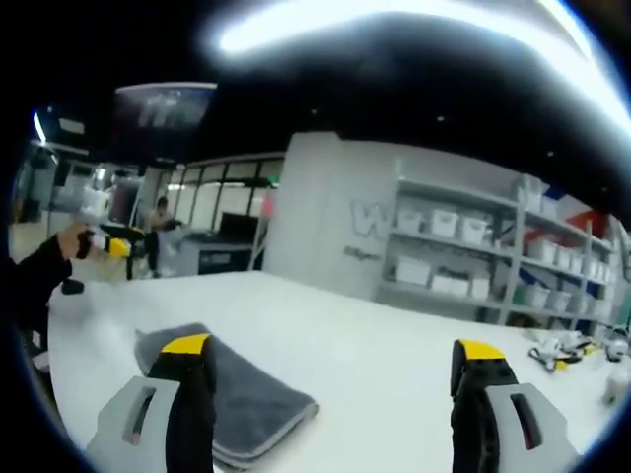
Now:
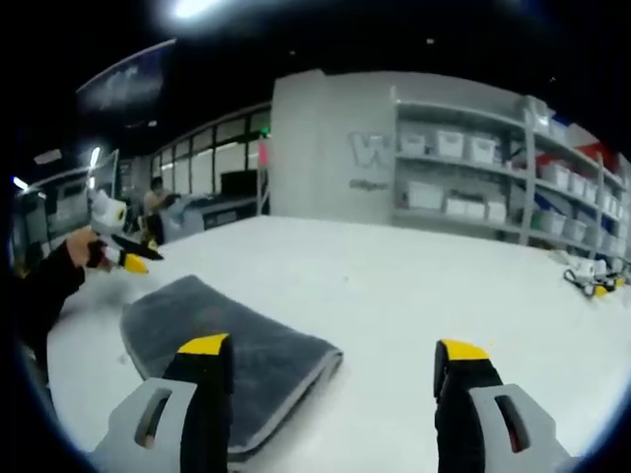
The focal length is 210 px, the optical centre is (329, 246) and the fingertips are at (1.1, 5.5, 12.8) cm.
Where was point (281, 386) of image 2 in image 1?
[274, 421]
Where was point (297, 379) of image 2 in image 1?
[284, 418]
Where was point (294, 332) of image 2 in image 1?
[285, 386]
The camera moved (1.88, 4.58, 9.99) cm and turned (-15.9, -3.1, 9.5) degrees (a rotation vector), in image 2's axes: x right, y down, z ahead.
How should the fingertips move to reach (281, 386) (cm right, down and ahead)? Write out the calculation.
In image 1: (274, 421)
Lens distortion: too large to triangulate
Depth: about 15.4 cm
Right of the camera: about -4.3 cm
Down from the camera: about 12.7 cm
Offset = (right, down, depth) - fingertips = (-4.3, 12.7, 15.4) - (1.1, 5.5, 12.8) = (-5.4, 7.2, 2.6) cm
Would the fingertips close on that exact spot? no
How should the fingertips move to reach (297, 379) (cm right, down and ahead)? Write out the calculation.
In image 1: (284, 418)
Lens distortion: too large to triangulate
Depth: about 16.4 cm
Right of the camera: about -3.0 cm
Down from the camera: about 12.4 cm
Offset = (right, down, depth) - fingertips = (-3.0, 12.4, 16.4) - (1.1, 5.5, 12.8) = (-4.1, 6.9, 3.6) cm
Would the fingertips close on that exact spot? no
